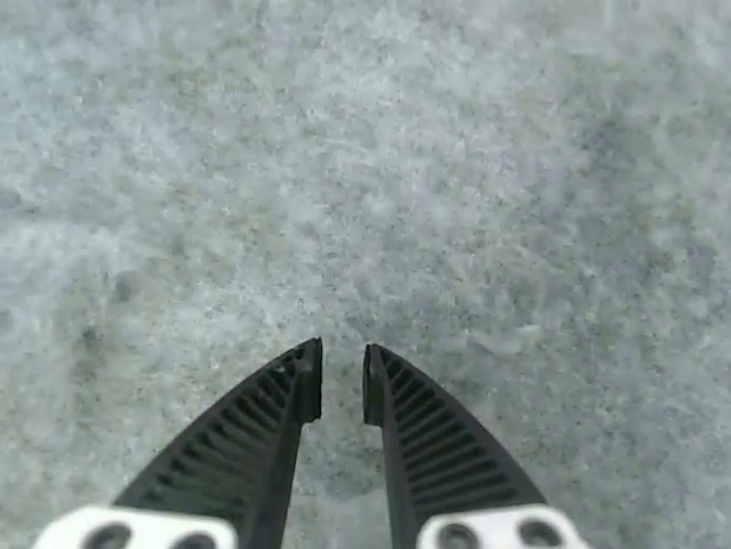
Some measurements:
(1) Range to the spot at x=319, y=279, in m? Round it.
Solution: 0.14 m.
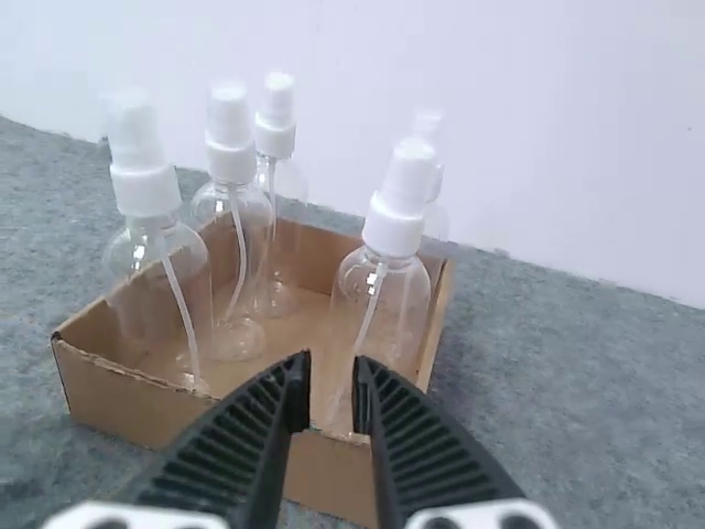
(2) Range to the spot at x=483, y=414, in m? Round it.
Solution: 0.33 m.
